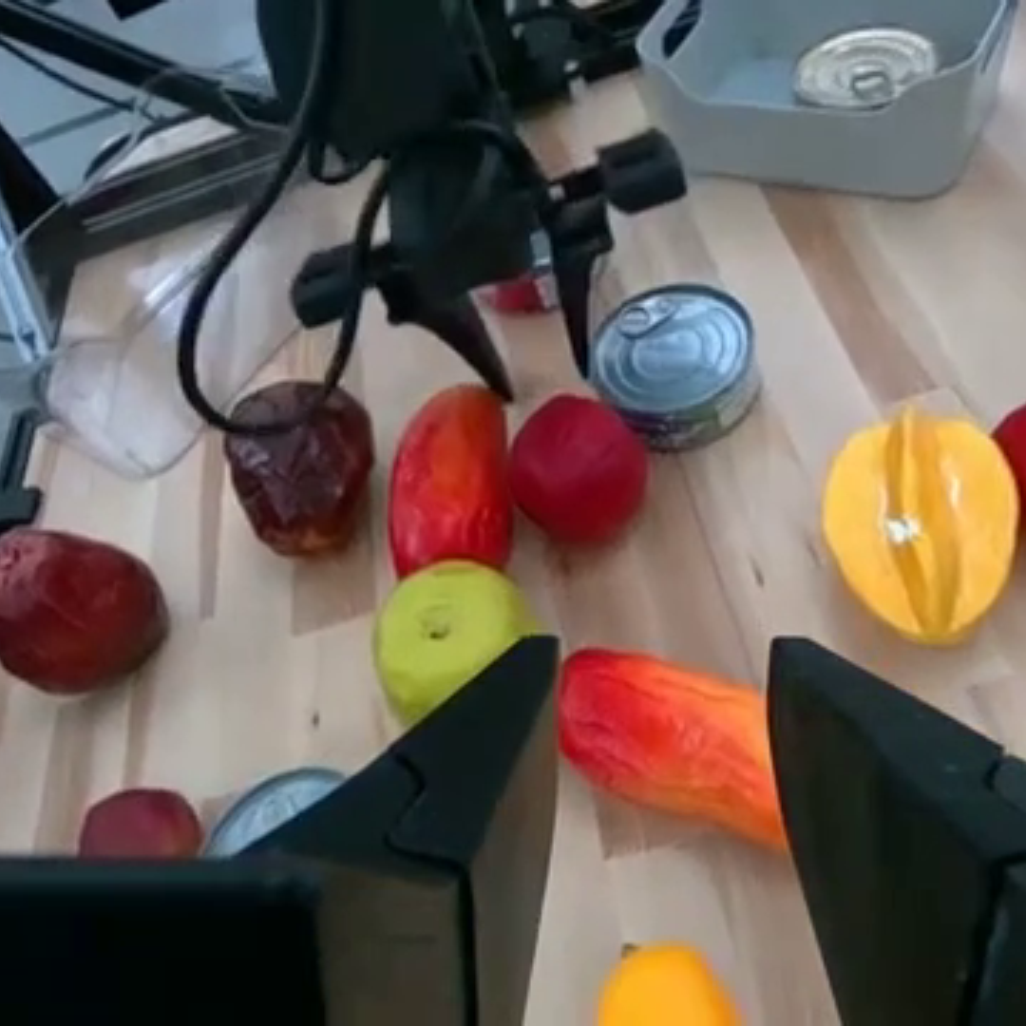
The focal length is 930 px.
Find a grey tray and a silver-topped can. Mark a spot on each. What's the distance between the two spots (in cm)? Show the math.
Grey tray: pixel (890, 152), depth ≈ 50.9 cm
Silver-topped can: pixel (674, 371), depth ≈ 45.7 cm
Gap in the image plane ≈ 18.0 cm
Depth gap = 50.9 − 45.7 = 5.2 cm
Straight-line distance = √(gap in the image plane² + depth gap²) = √(18.0² + 5.2²) = 18.7 cm
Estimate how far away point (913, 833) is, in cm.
6.8
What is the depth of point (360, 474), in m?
0.475
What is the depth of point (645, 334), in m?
0.474
